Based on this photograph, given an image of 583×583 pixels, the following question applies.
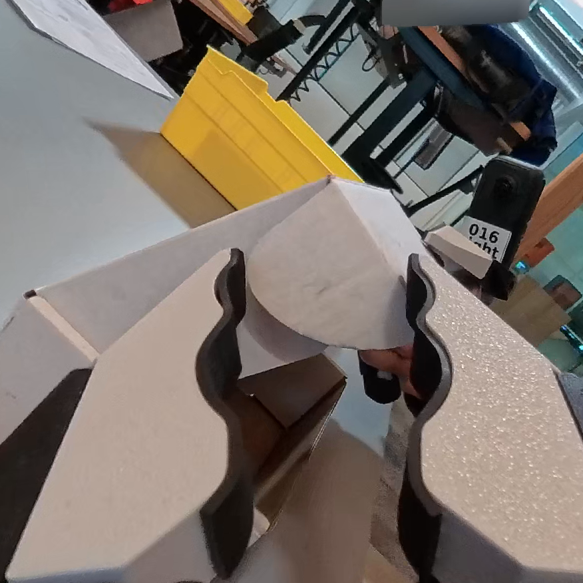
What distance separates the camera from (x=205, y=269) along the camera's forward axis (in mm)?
125

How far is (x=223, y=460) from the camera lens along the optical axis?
3.02 inches

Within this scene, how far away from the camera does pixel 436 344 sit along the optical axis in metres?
0.099

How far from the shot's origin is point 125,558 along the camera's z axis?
0.211 ft

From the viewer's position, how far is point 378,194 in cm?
17.2

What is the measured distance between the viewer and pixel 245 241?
155 mm

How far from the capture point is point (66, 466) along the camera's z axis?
0.255 feet

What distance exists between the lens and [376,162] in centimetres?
252.5

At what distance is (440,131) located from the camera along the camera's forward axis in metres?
3.465
